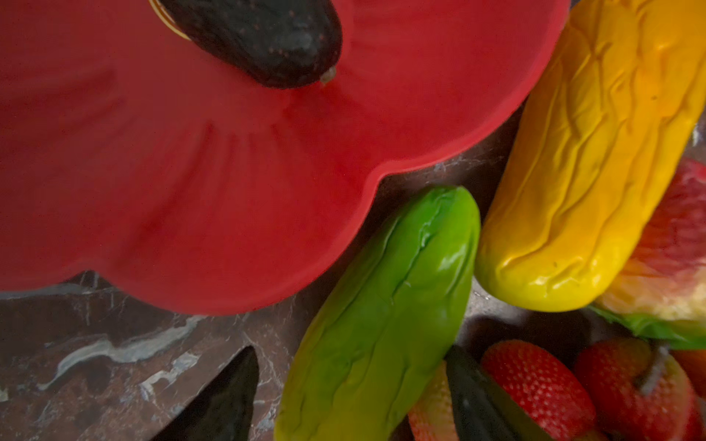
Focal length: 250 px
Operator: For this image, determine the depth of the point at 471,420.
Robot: about 78 millimetres
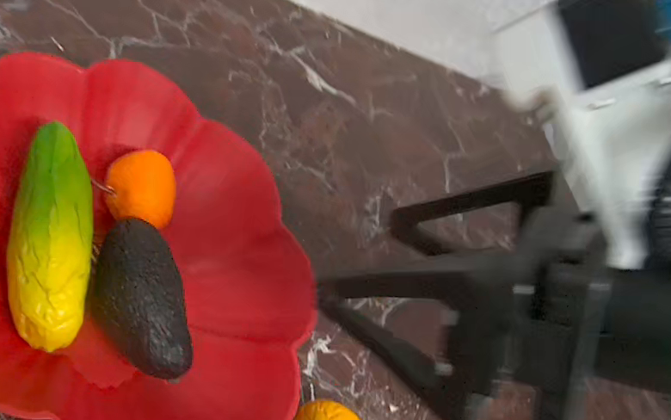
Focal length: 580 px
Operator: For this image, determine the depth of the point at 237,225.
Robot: about 407 millimetres
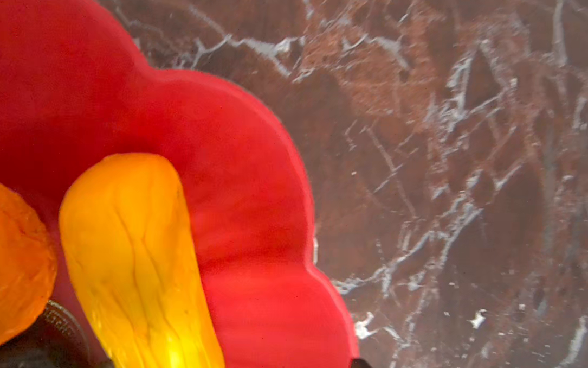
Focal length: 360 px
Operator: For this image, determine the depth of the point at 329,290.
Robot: about 149 millimetres
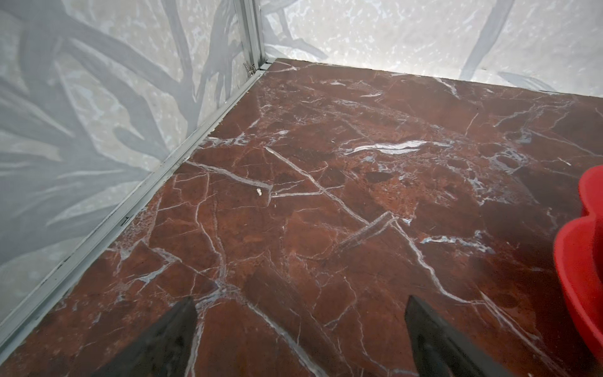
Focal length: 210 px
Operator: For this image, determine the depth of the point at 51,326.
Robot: about 143 millimetres
